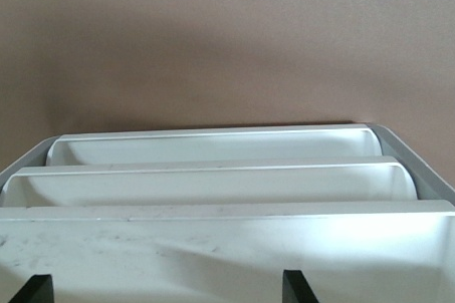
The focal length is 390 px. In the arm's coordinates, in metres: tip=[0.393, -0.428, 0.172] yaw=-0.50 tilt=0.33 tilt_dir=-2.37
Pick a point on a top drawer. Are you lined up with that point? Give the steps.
Top drawer: pixel (192, 259)
Spot straight below the gripper: (178, 242)
Offset right in the picture ≈ 0.006 m
Offset up in the picture ≈ -0.009 m
Picture right, in the arm's axes = (cos(yaw), sin(yaw)) = (cos(-0.50), sin(-0.50)) = (0.878, -0.479)
Picture up, in the arm's axes = (-sin(yaw), cos(yaw)) = (0.479, 0.878)
Move = offset right × picture right + offset up × picture up = 0.006 × (0.878, -0.479) + (-0.009) × (0.479, 0.878) = (0.001, -0.011) m
Target = tip + move = (0.393, -0.428) + (0.001, -0.011) = (0.394, -0.439) m
Length of the move = √(0.001² + (-0.011)²) = 0.011 m
Lined up (within 0.02 m)? 0.011 < 0.02, so yes
